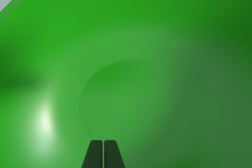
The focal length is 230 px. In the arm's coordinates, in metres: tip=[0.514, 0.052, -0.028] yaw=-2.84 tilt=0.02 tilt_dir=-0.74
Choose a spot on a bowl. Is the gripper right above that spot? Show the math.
Bowl: pixel (109, 84)
Going straight down, the gripper lands at: (104, 108)
Gap right in the picture: about 0.004 m
Gap up in the picture: about 0.017 m
Picture right, in the arm's axes = (cos(yaw), sin(yaw)) = (cos(-2.84), sin(-2.84)) = (-0.955, -0.297)
Picture up, in the arm's axes = (-sin(yaw), cos(yaw)) = (0.297, -0.955)
Move = gap right * picture right + gap up * picture up = 0.004 * (-0.955, -0.297) + 0.017 * (0.297, -0.955) = (0.001, -0.017) m
New position = tip + move = (0.514, 0.052) + (0.001, -0.017) = (0.515, 0.035) m
Distance to move = sqrt(0.001^2 + (-0.017)^2) = 0.017 m
Lined up (within 0.02 m)? 0.017 < 0.02, so yes
